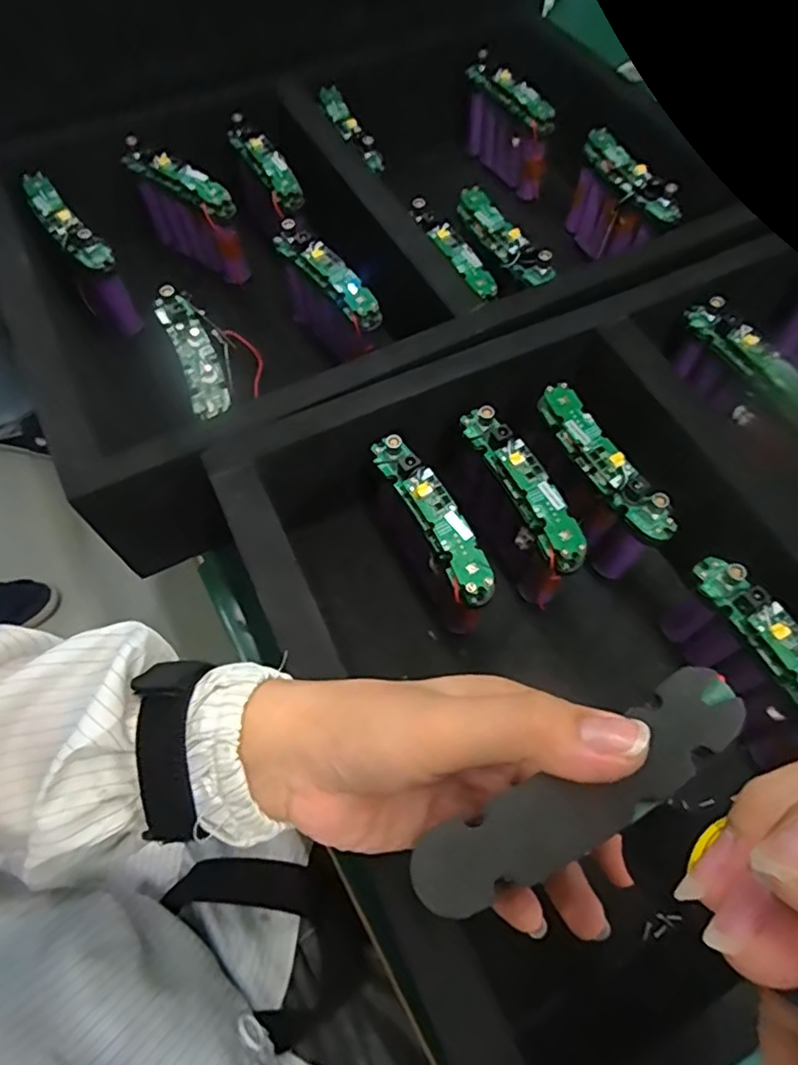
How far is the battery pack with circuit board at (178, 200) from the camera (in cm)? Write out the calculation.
Opposite edges: (128, 135), (247, 281)
Real span ~ 16.4 cm
Apparent span = sqrt((247 - 128)**2 + (281 - 135)**2) = 188 px
Focal length ~ 600 px
Depth = focal length * real span / apparent span = 600 * 16.4 / 188 = 52.3 cm
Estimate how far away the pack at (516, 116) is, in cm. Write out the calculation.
Opposite edges: (481, 50), (534, 200)
Real span ~ 15.4 cm
Apparent span = sqrt((534 - 481)**2 + (200 - 50)**2) = 159 px
Depth = focal length * real span / apparent span = 600 * 15.4 / 159 = 58.1 cm
